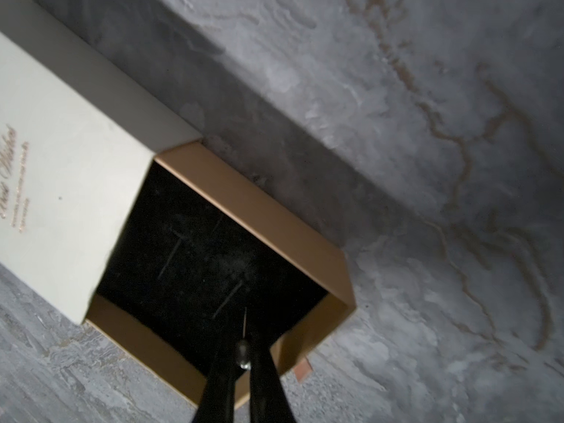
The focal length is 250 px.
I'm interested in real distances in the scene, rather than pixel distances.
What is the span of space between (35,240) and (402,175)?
0.14 meters

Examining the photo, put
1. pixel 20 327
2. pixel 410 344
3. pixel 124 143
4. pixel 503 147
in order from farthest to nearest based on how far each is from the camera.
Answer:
pixel 20 327
pixel 410 344
pixel 503 147
pixel 124 143

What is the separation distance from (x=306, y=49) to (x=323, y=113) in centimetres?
2.1

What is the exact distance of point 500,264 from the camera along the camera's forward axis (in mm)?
104

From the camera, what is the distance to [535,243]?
0.329 ft

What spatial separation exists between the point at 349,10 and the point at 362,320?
0.11 meters

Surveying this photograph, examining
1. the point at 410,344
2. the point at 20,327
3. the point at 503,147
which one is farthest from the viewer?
the point at 20,327

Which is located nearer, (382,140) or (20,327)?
(382,140)

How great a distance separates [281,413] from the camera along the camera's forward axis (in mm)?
62

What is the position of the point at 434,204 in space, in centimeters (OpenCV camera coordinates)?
(5.4, -0.3, 9.9)

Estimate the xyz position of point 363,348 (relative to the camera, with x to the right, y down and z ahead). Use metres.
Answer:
(0.038, 0.061, 0.127)

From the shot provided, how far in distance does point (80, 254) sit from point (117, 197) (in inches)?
1.28

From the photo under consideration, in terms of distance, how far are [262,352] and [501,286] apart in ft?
0.31

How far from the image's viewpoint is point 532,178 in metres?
0.09

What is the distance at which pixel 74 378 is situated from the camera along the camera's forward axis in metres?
0.18

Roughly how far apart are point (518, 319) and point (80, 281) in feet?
0.57

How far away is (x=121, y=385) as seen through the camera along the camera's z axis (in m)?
0.17

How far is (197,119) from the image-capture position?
9.6cm

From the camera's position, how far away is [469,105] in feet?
0.28

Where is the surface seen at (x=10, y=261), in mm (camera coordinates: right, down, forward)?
(-118, 21, 91)

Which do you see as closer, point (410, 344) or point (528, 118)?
point (528, 118)

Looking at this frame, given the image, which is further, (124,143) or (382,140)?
(382,140)

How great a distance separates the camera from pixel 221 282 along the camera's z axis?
0.10 m
